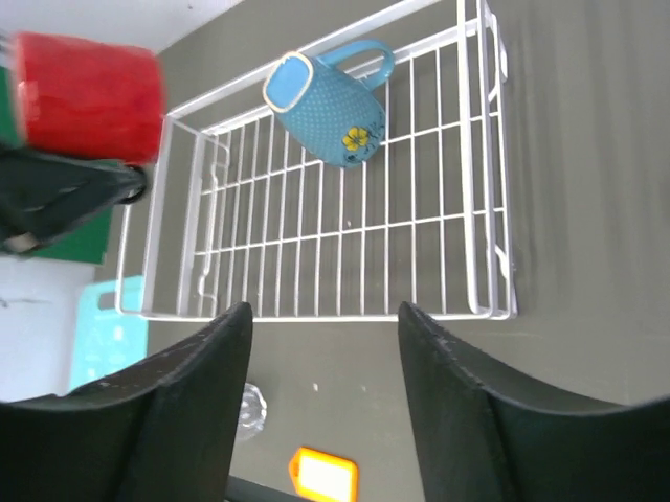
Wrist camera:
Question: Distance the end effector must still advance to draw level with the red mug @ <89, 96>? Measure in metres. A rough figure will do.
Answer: ~0.16 m

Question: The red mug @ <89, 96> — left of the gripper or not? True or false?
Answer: true

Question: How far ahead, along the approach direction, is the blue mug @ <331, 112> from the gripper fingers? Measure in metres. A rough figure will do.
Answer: ~0.24 m

